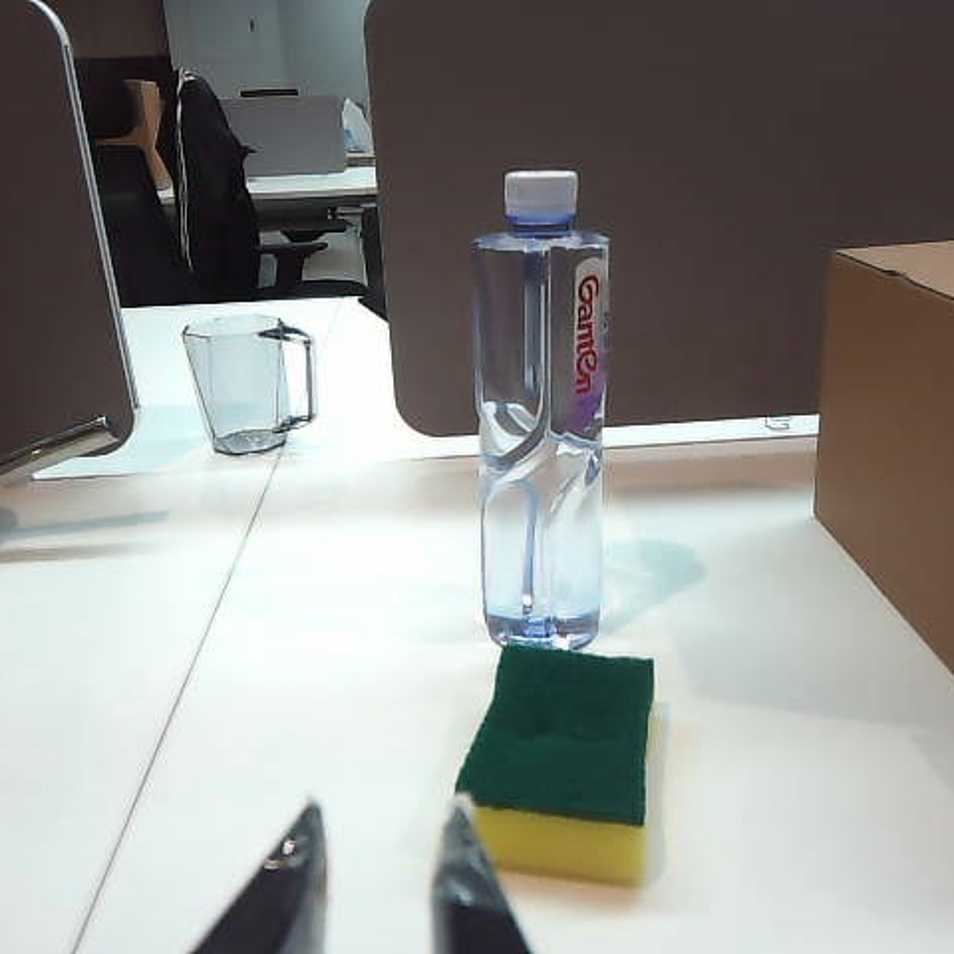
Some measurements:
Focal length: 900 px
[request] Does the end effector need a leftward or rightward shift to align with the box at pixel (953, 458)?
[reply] Right.
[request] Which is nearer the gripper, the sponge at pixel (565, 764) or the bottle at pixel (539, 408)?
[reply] The sponge.
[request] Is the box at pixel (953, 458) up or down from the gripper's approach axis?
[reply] Down.
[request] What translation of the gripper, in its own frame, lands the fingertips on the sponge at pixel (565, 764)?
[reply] Right by 0.043 metres; down by 0.183 metres; forward by 0.185 metres.
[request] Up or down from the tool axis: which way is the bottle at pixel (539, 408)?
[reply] Down.
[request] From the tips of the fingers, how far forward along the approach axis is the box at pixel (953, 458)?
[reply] ~0.305 metres.
